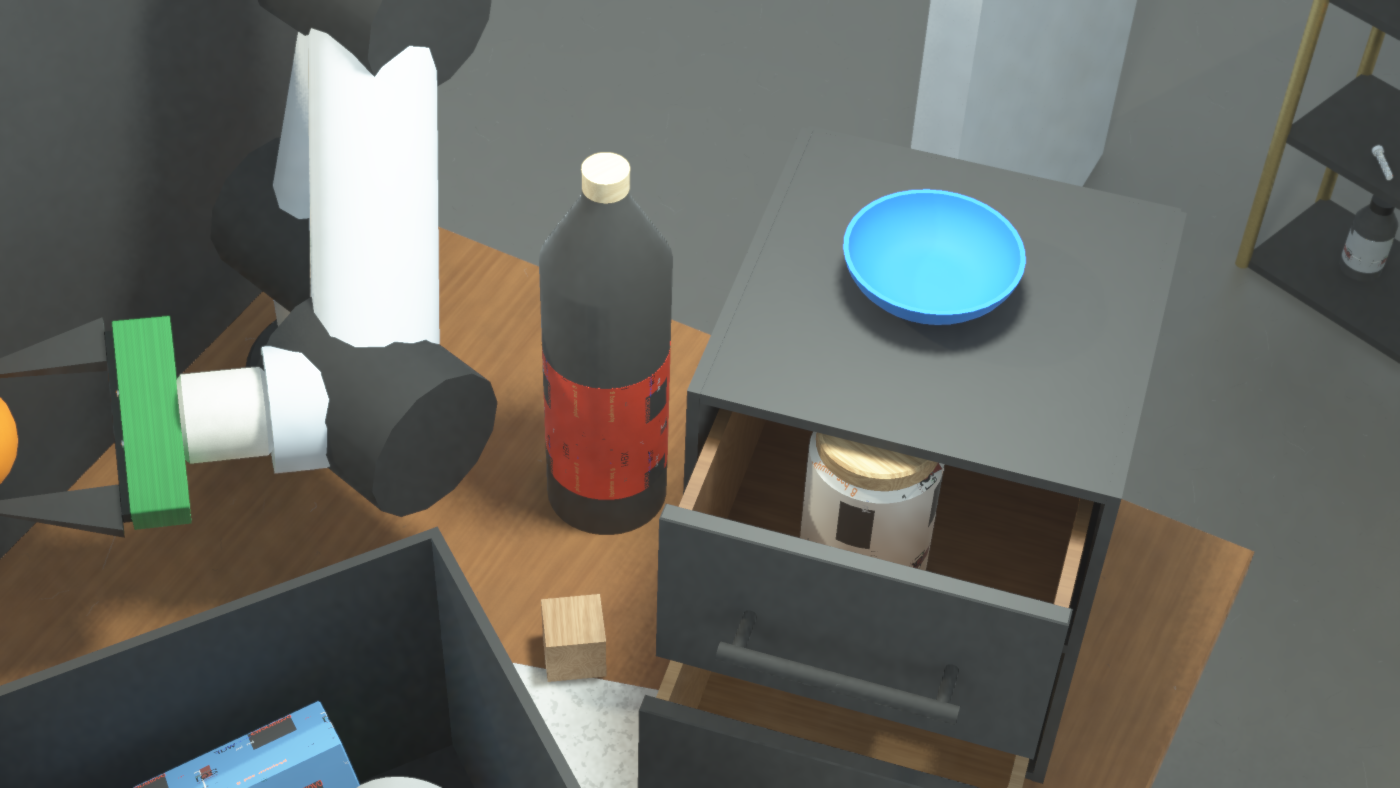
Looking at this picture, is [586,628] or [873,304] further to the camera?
[586,628]

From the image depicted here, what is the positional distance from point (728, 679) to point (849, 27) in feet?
5.703

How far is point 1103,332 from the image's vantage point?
1.256 meters

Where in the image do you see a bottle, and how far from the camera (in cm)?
(606, 356), 137.7 cm

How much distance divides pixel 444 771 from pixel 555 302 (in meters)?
0.315

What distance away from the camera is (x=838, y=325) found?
1253 millimetres

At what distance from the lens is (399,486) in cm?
135.0

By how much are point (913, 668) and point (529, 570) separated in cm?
38.8

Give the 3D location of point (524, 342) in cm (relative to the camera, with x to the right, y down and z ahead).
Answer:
(-13.8, -4.0, 164.2)

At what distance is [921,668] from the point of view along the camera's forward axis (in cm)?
118.5

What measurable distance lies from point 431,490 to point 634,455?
15.3 centimetres

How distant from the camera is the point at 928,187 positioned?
4.397 feet

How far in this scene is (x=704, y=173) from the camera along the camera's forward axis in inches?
108.85

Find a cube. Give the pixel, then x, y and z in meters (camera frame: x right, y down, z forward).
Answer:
[573,637], at (-0.085, 0.163, 1.401)

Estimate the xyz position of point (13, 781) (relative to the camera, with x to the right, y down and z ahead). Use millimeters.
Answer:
(-392, 221, 1196)

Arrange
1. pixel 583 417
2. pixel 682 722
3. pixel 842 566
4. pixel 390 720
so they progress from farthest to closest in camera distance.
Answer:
pixel 583 417 → pixel 390 720 → pixel 682 722 → pixel 842 566

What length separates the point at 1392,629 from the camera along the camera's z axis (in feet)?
7.500

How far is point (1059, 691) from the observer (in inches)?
51.40

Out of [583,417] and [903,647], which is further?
[583,417]
